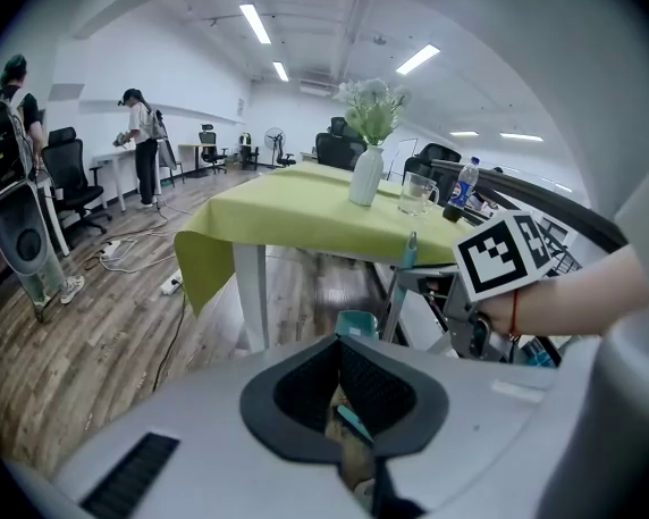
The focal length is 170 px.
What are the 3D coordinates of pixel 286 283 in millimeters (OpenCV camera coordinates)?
(-268, 169, 1197)

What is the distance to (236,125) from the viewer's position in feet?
13.674

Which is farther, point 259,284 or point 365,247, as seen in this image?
point 259,284

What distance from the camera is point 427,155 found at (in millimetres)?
1085

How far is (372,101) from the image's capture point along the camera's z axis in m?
0.280

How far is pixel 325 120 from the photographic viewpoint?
4.515 metres

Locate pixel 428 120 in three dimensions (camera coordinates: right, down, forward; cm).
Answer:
(336.8, -452.9, 407.3)

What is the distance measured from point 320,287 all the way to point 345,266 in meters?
0.375

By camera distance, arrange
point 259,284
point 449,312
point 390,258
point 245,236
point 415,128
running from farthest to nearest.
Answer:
1. point 415,128
2. point 259,284
3. point 390,258
4. point 245,236
5. point 449,312

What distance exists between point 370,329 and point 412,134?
630.0 cm

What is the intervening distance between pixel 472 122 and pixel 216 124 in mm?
7315

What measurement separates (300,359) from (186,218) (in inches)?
89.78

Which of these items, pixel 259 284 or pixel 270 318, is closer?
pixel 259 284

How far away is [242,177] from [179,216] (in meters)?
2.572

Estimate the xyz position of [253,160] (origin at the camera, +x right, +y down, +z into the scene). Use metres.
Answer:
(-2.402, -3.272, 5.024)

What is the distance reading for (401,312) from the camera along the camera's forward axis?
3.343 ft

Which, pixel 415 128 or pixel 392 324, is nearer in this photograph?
pixel 392 324

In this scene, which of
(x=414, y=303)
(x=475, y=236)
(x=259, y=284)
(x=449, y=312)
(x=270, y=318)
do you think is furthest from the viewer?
(x=414, y=303)

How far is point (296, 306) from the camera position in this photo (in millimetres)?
1052

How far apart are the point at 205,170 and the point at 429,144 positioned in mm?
4765

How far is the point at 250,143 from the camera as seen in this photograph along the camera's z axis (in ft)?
15.852

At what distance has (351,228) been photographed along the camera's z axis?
249mm

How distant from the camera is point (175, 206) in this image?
6.103 feet
